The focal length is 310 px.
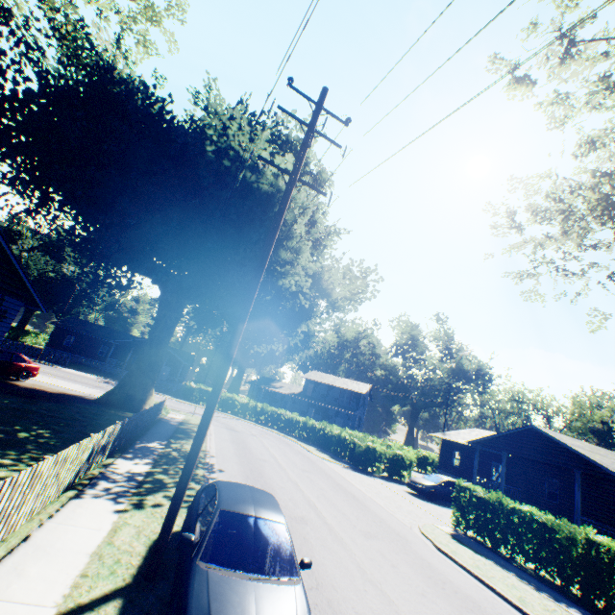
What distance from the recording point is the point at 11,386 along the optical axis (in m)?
17.5

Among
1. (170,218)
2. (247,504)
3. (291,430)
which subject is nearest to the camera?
(247,504)

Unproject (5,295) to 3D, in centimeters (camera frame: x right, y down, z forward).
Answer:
(-1435, -57, 1460)

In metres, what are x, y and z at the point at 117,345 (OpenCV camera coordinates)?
(-30.74, 6.15, 49.81)

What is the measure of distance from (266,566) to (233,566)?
531 mm

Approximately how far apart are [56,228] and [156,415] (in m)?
57.7

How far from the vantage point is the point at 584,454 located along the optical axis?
59.8 feet

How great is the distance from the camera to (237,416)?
37375 mm

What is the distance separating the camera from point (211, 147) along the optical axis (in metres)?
16.0

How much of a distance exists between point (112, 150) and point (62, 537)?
17.3 m

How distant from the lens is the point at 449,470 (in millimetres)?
33500

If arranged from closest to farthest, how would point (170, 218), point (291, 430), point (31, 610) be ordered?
point (31, 610) → point (170, 218) → point (291, 430)

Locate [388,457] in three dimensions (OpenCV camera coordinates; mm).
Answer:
(6849, 12685, 25938)

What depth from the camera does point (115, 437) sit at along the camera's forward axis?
10.8m

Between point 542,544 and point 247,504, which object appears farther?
point 542,544

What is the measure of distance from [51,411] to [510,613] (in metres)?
19.1

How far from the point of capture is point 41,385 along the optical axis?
20438mm

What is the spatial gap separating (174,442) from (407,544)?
11.3 m

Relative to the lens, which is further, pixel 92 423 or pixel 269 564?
pixel 92 423

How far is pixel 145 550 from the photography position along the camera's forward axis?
609cm

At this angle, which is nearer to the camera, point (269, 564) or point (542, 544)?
point (269, 564)

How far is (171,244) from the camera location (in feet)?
61.7

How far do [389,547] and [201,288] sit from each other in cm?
1669
